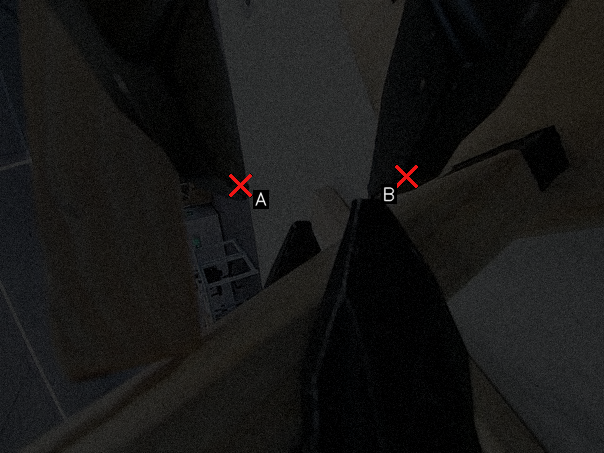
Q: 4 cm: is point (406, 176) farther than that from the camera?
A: yes
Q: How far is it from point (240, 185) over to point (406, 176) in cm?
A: 4.4 cm
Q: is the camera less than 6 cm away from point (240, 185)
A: no
